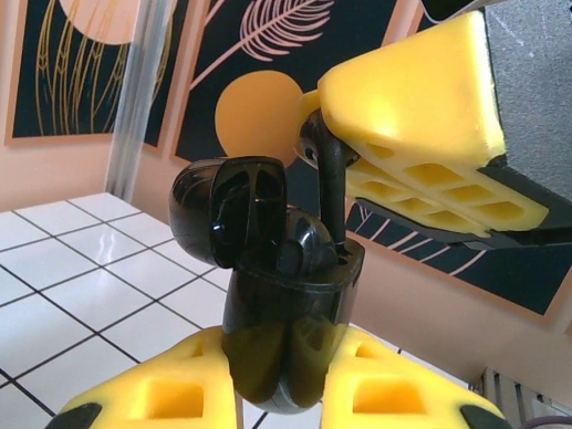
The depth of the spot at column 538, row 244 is 13 centimeters.
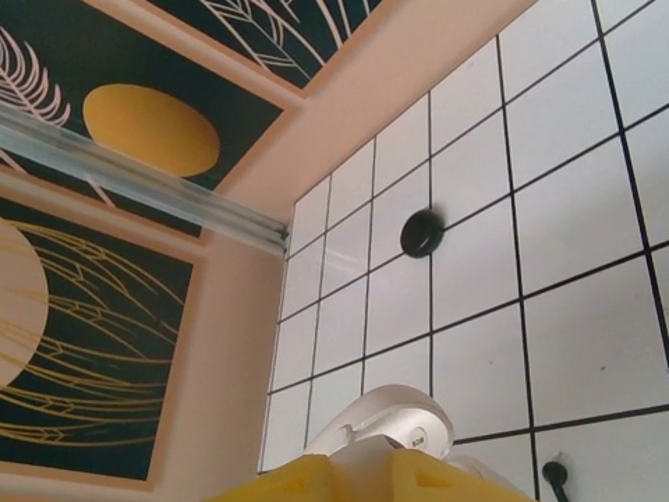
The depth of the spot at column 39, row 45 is 64 centimeters.
